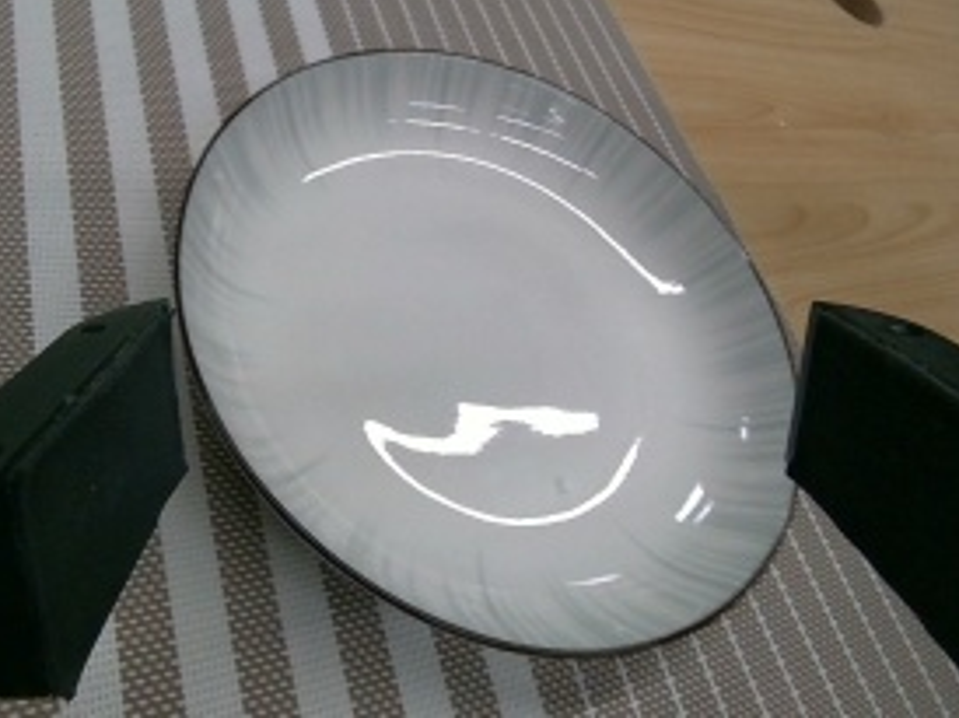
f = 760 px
Would taping a card over the left half of the image leave the placemat at (61, 15) mostly uncovered?

No

Is a small rightward camera yaw a good way to centre the placemat at (61, 15)?

No

